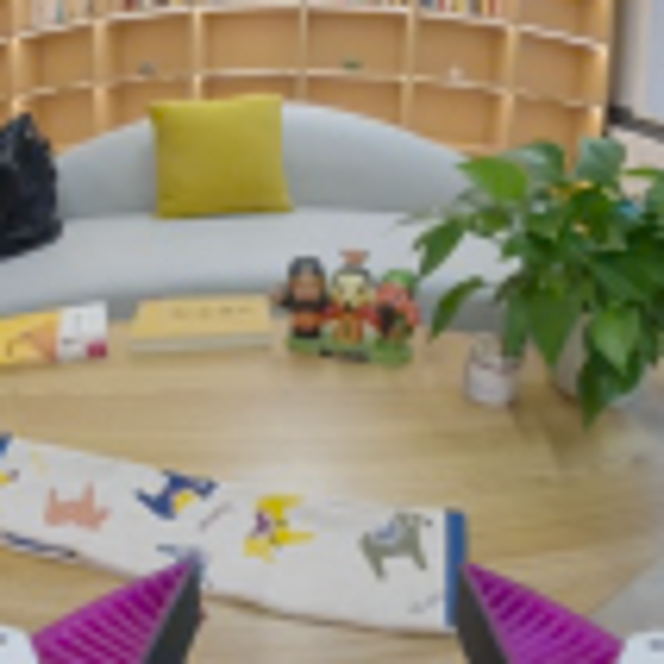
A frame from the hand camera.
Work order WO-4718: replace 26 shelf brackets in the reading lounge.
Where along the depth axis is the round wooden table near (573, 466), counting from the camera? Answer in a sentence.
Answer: The round wooden table near (573, 466) sits about 57.0 cm away.
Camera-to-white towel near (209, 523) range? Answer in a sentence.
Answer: It's roughly 47.1 cm from the lens.
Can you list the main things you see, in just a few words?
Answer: Sofa, cushion, plant, figurines, books, towel, jar, shelves
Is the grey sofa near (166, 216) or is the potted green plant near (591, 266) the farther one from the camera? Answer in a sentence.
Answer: It's the grey sofa.
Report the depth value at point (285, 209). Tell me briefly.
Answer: About 160.4 cm.
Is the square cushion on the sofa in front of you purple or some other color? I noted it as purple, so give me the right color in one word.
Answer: Yellow
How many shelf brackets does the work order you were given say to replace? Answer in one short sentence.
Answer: The work order says to replace 26 shelf brackets.
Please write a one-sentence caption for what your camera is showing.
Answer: A robot gripper reaches over a wooden table holding a patterned cloth, small figurines and a leafy plant, with a curved sofa behind.
